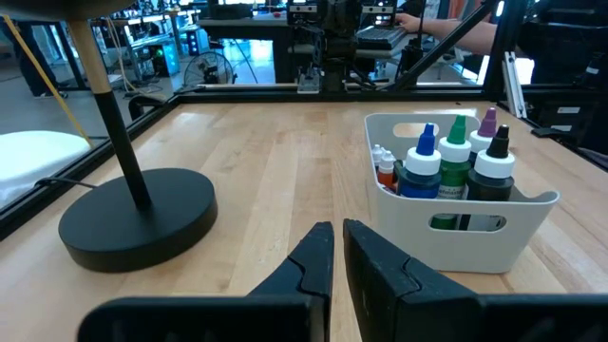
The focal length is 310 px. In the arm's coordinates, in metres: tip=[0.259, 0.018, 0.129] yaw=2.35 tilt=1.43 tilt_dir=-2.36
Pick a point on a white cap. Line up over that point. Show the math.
White cap: at (421, 165)
Where the gripper would land: below the image
Error right in the image: about 0.080 m
Error up in the image: about 0.134 m
Image right, in the arm's axes = (cos(yaw), sin(yaw)) = (cos(2.35), sin(2.35)) = (-0.703, 0.711)
Image up, in the arm's axes = (-sin(yaw), cos(yaw)) = (-0.711, -0.703)
Move = error right * image right + error up * image up = 0.080 * (-0.703, 0.711) + 0.134 * (-0.711, -0.703) = (-0.152, -0.037) m
New position = tip + move = (0.259, 0.018) + (-0.152, -0.037) = (0.107, -0.019) m
Length of the move = sqrt((-0.152)^2 + (-0.037)^2) = 0.156 m
Lined up already (within 0.02 m)? 0.156 >= 0.02, so no
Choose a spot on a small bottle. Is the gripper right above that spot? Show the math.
Small bottle: at (480, 138)
Where the gripper would land: below the image
Error right in the image: about 0.143 m
Error up in the image: about 0.166 m
Image right, in the arm's axes = (cos(yaw), sin(yaw)) = (cos(2.35), sin(2.35)) = (-0.703, 0.711)
Image up, in the arm's axes = (-sin(yaw), cos(yaw)) = (-0.711, -0.703)
Move = error right * image right + error up * image up = 0.143 * (-0.703, 0.711) + 0.166 * (-0.711, -0.703) = (-0.219, -0.015) m
New position = tip + move = (0.259, 0.018) + (-0.219, -0.015) = (0.040, 0.003) m
Length of the move = sqrt((-0.219)^2 + (-0.015)^2) = 0.220 m
Lined up (within 0.02 m)? 0.220 >= 0.02, so no
